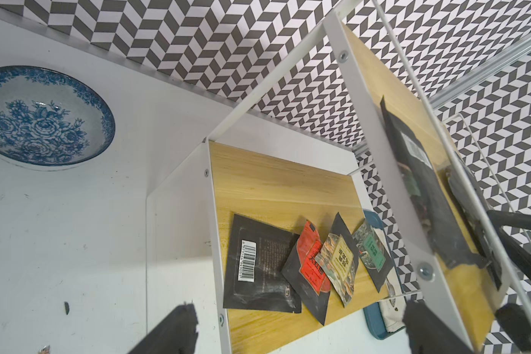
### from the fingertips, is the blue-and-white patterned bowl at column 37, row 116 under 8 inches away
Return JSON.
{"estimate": false}

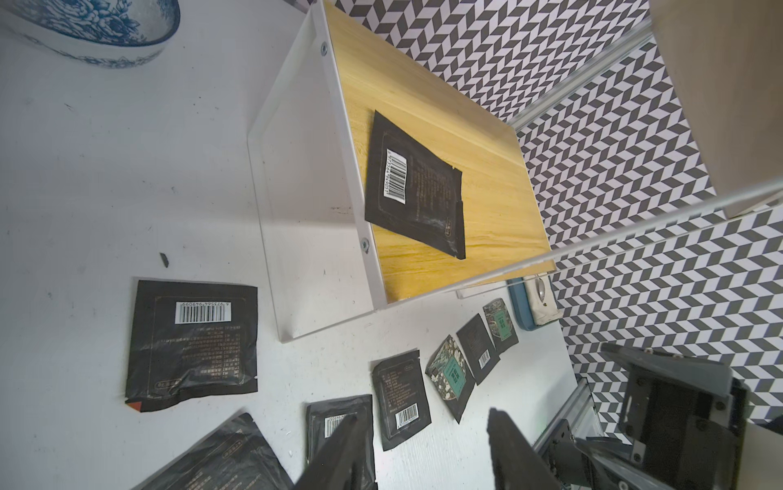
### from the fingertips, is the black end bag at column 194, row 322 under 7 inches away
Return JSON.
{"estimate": false}

